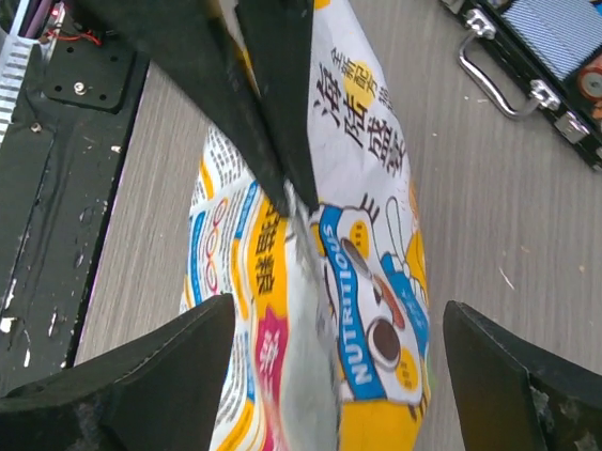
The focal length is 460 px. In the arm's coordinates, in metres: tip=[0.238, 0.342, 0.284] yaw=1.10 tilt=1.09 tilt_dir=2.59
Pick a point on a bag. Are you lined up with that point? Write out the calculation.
Bag: at (276, 294)
Where the gripper would land, going straight down: (329, 313)
Offset right in the image: about -0.018 m
Offset up in the image: about 0.010 m
Image right, in the arm's axes = (cos(yaw), sin(yaw)) = (cos(1.10), sin(1.10)) = (0.454, 0.891)
Image up, in the arm's axes = (-sin(yaw), cos(yaw)) = (-0.891, 0.454)
Move = offset right * image right + offset up * image up = -0.018 * (0.454, 0.891) + 0.010 * (-0.891, 0.454) = (-0.017, -0.011) m
Target = tip + move = (0.238, 0.342) + (-0.017, -0.011) = (0.221, 0.331) m
Length of the move = sqrt((-0.017)^2 + (-0.011)^2) = 0.02025 m
Lined up (within 0.02 m)? 0.02025 >= 0.02, so no
